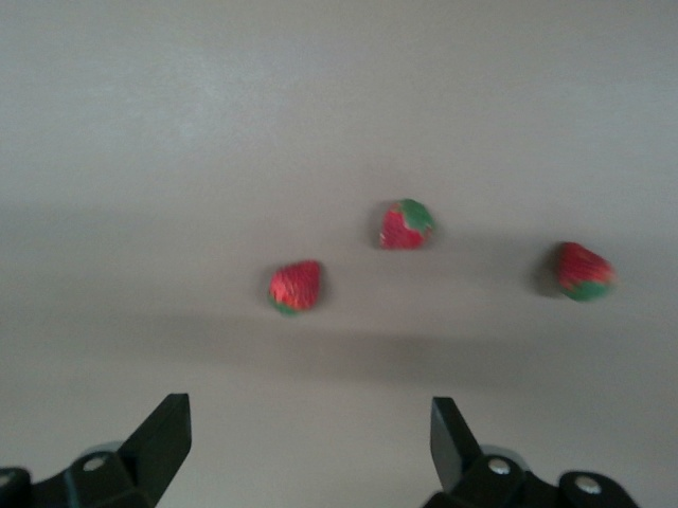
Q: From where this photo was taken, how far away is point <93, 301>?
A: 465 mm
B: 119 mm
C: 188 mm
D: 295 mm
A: D: 295 mm
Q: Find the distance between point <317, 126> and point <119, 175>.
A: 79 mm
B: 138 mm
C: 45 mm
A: B: 138 mm
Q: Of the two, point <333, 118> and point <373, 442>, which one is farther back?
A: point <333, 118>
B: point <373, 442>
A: B: point <373, 442>
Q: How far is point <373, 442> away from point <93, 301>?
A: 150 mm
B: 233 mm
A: B: 233 mm
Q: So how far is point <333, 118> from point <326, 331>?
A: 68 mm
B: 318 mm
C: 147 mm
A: C: 147 mm
